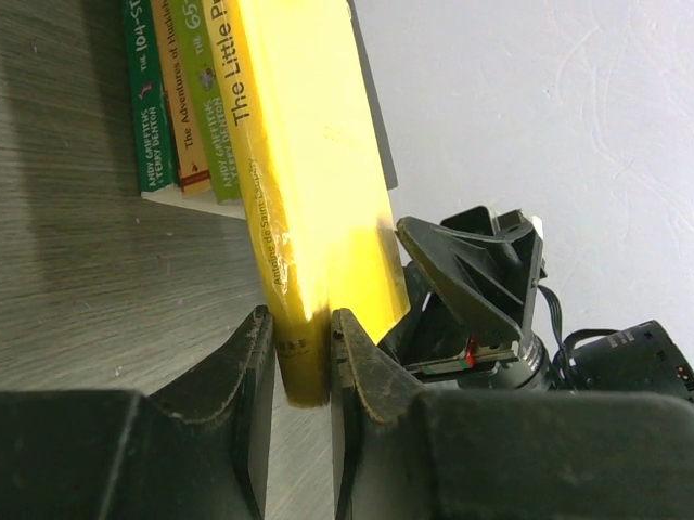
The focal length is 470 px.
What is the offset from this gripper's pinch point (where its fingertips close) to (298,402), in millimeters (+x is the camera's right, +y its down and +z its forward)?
(2, 22, -15)

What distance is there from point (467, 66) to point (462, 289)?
1.491 ft

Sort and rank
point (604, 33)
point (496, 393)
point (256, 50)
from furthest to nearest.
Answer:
point (604, 33) > point (256, 50) > point (496, 393)

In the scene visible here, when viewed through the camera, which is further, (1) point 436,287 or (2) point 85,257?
(1) point 436,287

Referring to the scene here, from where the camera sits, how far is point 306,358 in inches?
5.25

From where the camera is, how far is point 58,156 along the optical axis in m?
0.183

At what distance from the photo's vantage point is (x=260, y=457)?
10.1 centimetres

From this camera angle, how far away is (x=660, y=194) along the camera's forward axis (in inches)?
21.19

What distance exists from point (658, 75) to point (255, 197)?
566 millimetres

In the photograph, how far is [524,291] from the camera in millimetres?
260

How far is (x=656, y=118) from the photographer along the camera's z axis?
21.04 inches

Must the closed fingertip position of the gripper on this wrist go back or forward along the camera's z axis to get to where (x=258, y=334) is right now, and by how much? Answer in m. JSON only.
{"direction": "back", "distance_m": 0.033}

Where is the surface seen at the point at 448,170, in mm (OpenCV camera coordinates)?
(127, -114, 609)

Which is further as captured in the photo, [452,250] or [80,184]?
[452,250]

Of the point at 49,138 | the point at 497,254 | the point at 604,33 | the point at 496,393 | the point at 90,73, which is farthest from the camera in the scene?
the point at 604,33

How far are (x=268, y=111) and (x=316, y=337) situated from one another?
0.067m

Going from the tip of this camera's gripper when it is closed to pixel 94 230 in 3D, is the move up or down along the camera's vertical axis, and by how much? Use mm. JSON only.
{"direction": "up", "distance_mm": 32}

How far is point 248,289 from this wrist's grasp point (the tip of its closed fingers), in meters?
0.154

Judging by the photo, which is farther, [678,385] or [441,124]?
[441,124]

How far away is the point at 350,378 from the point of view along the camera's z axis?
0.290ft

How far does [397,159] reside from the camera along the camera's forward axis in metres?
0.629

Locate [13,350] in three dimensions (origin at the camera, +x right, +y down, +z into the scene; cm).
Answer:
(-11.6, 3.2, 15.2)

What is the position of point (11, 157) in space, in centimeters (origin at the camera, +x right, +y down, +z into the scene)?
(-12.5, -3.8, 16.4)

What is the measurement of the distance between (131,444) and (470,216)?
1.116ft

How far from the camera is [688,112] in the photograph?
20.66 inches

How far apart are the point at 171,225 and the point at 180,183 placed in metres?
0.033

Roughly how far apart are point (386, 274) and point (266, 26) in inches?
4.66
